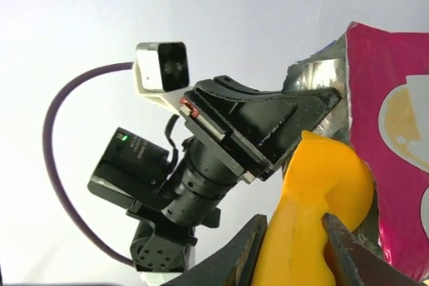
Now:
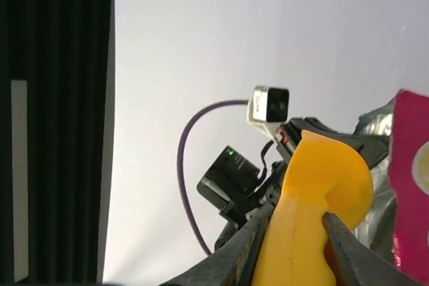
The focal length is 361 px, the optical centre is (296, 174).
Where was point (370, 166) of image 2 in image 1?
[308, 131]
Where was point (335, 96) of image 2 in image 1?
[245, 49]
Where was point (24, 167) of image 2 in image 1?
out of view
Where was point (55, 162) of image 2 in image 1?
out of view
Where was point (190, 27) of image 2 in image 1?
out of view
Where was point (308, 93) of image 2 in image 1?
[214, 49]
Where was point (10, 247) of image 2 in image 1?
out of view
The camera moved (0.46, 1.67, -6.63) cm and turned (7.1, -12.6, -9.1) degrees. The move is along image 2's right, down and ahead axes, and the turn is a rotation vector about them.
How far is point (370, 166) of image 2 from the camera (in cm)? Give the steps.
In image 1: (308, 131)
Lens distortion: small
Corrected for the turn = (308, 131) rotated by (-7.1, 12.6, 9.1) degrees = (392, 184)
Parallax in x = 392 - 370 = 22 px
Pixels from centre = 392 - 296 = 96 px
Depth = (focal length * move right - pixels from centre * move ahead) / parallax = (361 * 0.46 - 96 * (-6.63)) / 22 = (166.06 - (-636.48)) / 22 = 802.54 / 22 = 36.5 cm
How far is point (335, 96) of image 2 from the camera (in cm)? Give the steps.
In image 1: (245, 49)
Lens distortion: small
Corrected for the turn = (245, 49) rotated by (-7.1, 12.6, 9.1) degrees = (341, 97)
Parallax in x = 341 - 335 = 6 px, too small to triangulate
Estimated depth ≈ 79.3 cm
